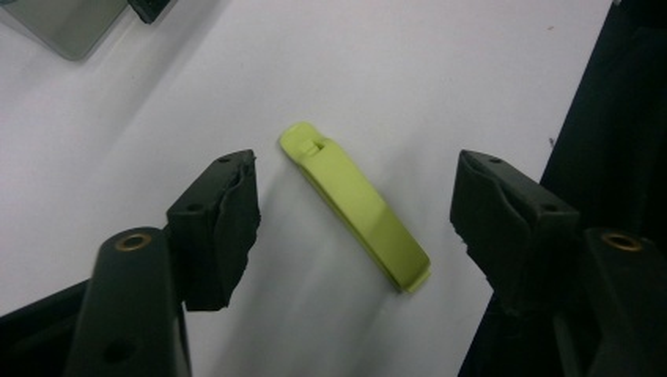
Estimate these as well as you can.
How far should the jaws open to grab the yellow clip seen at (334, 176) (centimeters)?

1.4 centimeters

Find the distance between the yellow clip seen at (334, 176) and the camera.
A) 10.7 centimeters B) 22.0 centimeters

A

